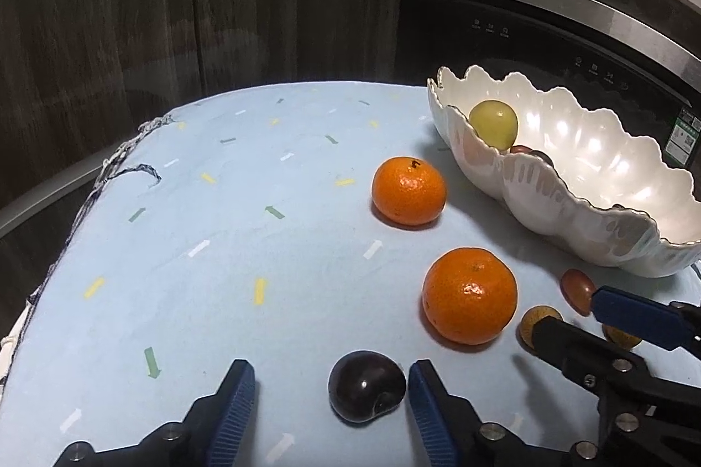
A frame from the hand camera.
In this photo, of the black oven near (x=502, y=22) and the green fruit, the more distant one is the black oven.
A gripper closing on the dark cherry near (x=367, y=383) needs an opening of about 2.8 centimetres.
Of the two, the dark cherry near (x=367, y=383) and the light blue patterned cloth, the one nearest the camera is the dark cherry.
